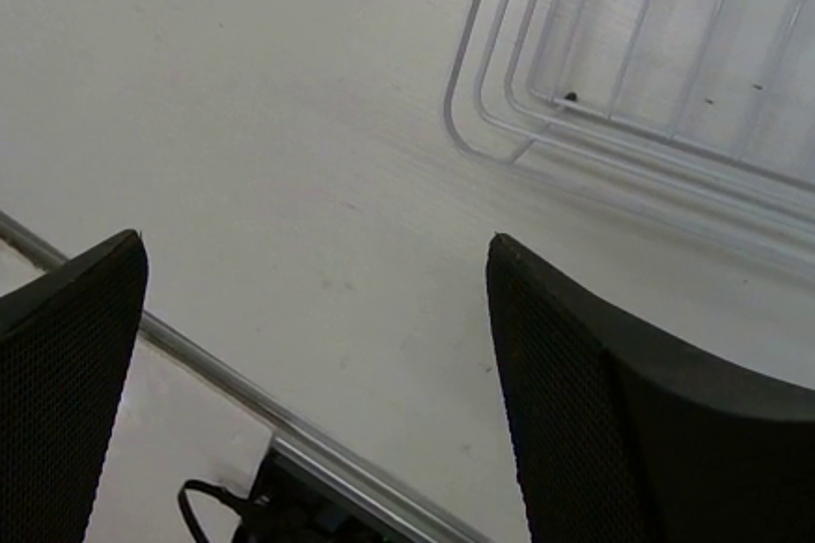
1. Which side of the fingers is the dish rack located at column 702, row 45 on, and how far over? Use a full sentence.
Compared with the fingertips, the dish rack sits off to the side by 18.0 centimetres to the right.
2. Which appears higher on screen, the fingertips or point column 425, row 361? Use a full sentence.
The fingertips are higher in the shot.
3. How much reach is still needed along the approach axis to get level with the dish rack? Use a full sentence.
The fingertips would draw level with the dish rack after a forward move of 19.2 centimetres.
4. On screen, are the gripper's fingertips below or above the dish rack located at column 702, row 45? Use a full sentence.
In the photo, the gripper's fingertips are below the dish rack located at column 702, row 45.
